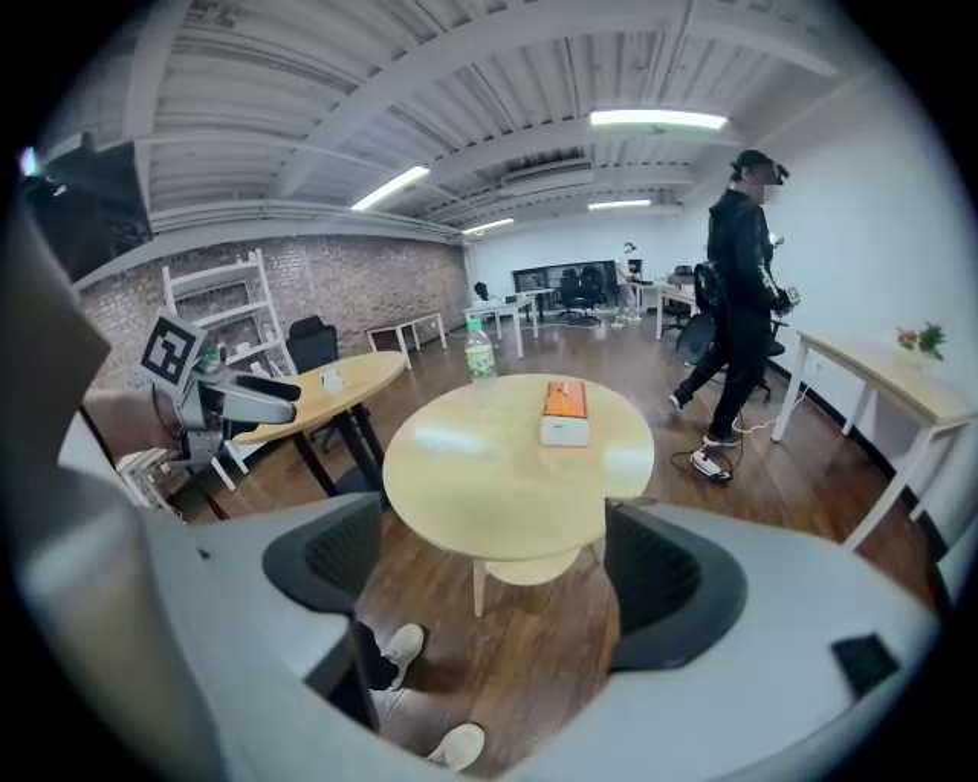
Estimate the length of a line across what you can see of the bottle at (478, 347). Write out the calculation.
True span ≈ 13.2 cm
Edges: (474, 319), (483, 378)
Span in the image = sqrt((483 - 474)^2 + (378 - 319)^2) = 60 px
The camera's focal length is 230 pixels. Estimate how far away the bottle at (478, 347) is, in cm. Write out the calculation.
Depth = focal length * true span / span in the image = 230 * 13.2 / 60 = 50.6 cm
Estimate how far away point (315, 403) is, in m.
0.781
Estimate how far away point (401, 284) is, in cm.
440.1
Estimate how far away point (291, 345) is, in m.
1.789
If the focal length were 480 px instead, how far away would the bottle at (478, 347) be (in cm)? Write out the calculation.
Depth = focal length * true span / span in the image = 480 * 13.2 / 60 = 105.6 cm
